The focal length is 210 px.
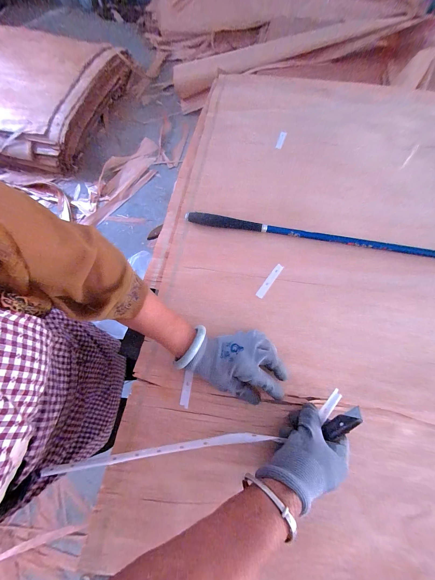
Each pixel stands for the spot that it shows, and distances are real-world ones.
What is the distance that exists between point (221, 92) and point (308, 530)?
903 mm

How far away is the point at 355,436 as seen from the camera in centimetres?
30.7

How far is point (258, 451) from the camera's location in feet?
0.983

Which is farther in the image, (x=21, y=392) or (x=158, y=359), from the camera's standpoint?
(x=158, y=359)

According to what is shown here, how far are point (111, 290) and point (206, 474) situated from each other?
281mm

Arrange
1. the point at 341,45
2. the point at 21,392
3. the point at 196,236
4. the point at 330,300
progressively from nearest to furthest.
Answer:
the point at 21,392
the point at 330,300
the point at 196,236
the point at 341,45

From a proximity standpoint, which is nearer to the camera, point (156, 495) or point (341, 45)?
point (156, 495)

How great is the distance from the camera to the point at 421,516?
10.80 inches

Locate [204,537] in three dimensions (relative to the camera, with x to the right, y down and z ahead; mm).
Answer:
(-11, 216, 185)

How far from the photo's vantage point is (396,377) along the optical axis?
32.9cm

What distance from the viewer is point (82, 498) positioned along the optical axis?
885 mm

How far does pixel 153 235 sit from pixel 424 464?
24.60 inches

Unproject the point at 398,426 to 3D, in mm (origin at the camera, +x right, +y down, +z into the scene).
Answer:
(264, 199, 309)

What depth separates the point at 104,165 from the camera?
161.6 cm

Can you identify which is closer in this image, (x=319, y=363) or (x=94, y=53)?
(x=319, y=363)

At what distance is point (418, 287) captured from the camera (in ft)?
1.224

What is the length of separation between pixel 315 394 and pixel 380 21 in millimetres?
2495

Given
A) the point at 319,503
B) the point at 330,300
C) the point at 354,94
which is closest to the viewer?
the point at 319,503

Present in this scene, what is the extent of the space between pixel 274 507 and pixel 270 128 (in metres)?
0.698

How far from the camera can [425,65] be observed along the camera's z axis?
1317 mm

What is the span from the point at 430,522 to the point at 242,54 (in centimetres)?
242.9

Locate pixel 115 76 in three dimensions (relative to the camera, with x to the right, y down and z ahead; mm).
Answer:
(-884, -1845, 1832)

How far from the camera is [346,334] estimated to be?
0.357 meters
